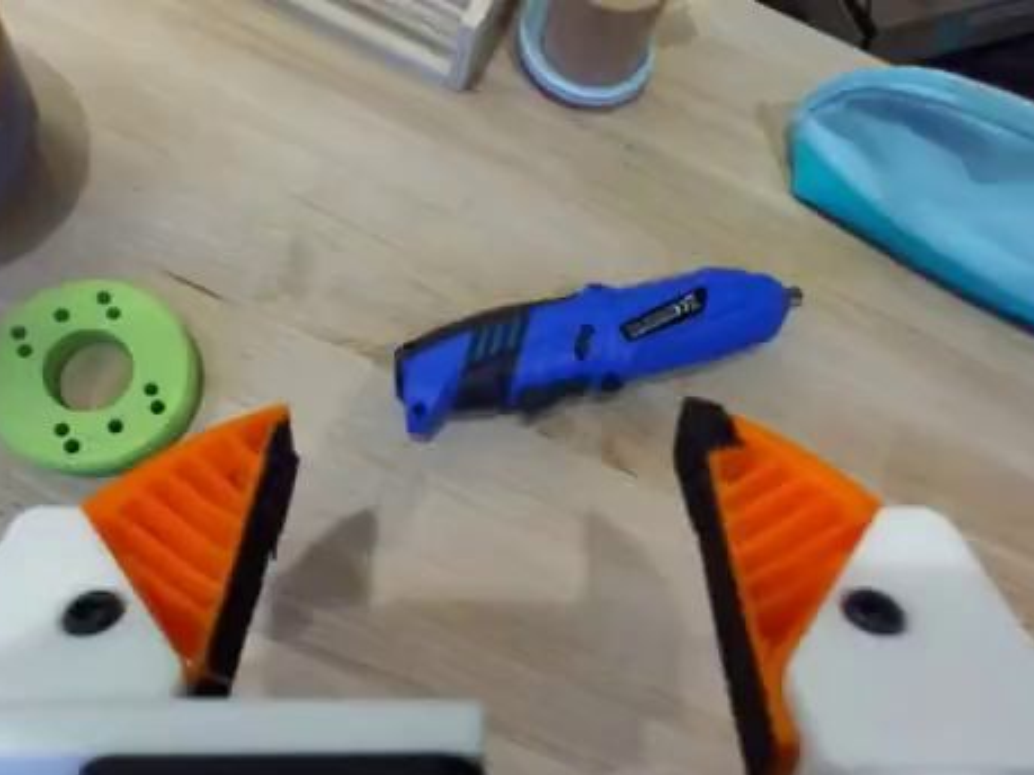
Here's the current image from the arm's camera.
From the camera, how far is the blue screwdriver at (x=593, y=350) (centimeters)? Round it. About 38 centimeters
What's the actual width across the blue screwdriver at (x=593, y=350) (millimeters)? About 51 millimeters
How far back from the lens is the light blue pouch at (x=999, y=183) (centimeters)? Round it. About 42 centimeters
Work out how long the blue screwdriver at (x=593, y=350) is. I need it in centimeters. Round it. About 21 centimeters
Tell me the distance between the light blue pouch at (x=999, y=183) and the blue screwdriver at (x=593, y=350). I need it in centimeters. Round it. About 24 centimeters
